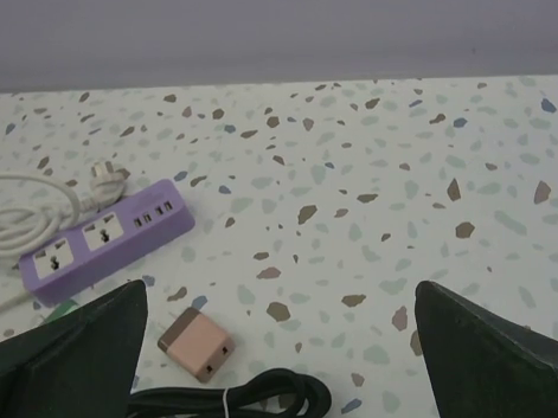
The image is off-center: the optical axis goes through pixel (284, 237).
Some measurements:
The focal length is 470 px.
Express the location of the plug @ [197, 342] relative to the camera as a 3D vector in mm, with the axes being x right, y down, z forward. (-66, 80, 352)
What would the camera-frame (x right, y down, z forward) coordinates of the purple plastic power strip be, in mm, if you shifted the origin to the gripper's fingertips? (-175, -4, 266)
